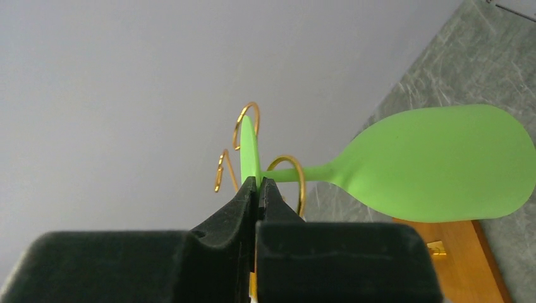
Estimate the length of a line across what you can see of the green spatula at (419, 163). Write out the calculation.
True size ≈ 6.9 cm
Edge pixels: (416, 110), (424, 221)
Size in pixels = √((424 − 416)² + (221 − 110)²) = 111 px
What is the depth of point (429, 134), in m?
0.159
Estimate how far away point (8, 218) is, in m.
0.575
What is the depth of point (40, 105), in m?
0.424
